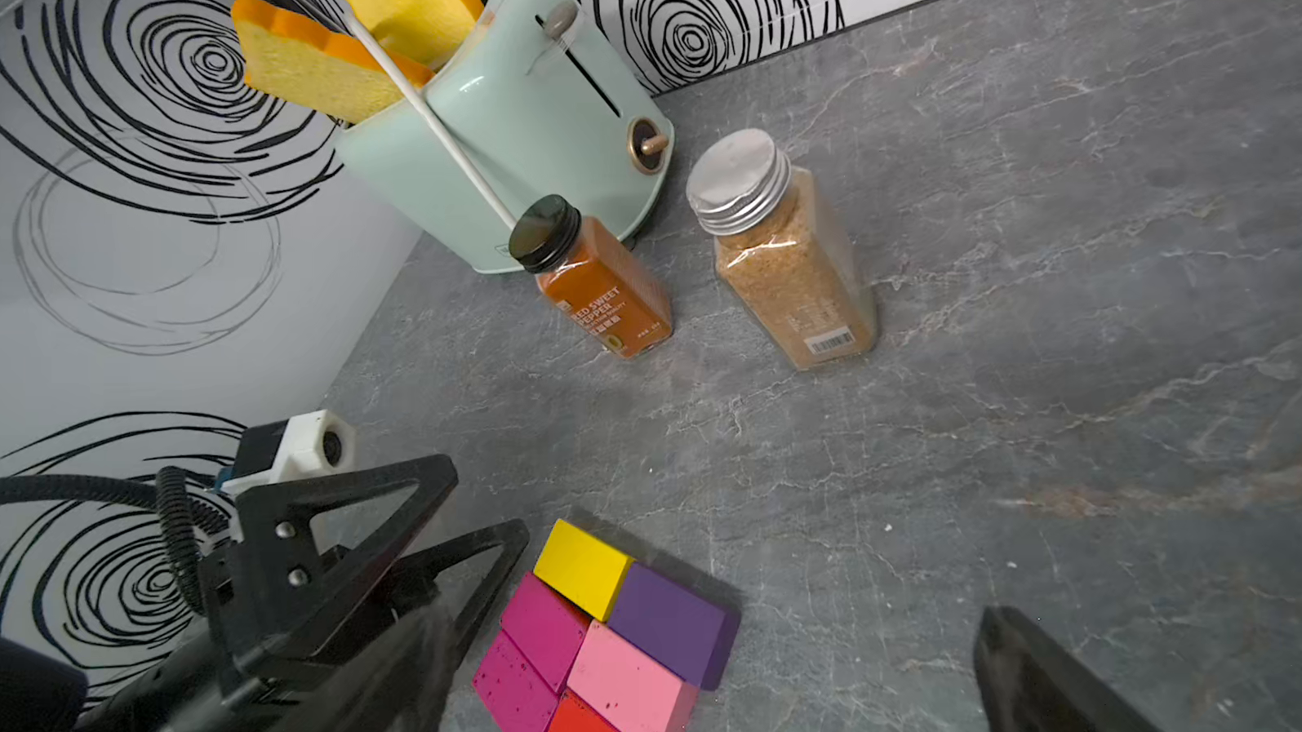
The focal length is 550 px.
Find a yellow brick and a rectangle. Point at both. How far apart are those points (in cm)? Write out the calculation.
Yellow brick: pixel (580, 566), depth ≈ 28.9 cm
Rectangle: pixel (619, 679), depth ≈ 24.6 cm
Gap in the image plane ≈ 4.0 cm
Depth gap = 28.9 - 24.6 = 4.3 cm
Straight-line distance = √(gap in the image plane² + depth gap²) = √(4.0² + 4.3²) = 5.9 cm
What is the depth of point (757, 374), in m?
0.310
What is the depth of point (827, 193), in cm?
35.2
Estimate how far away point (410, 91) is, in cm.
33.4
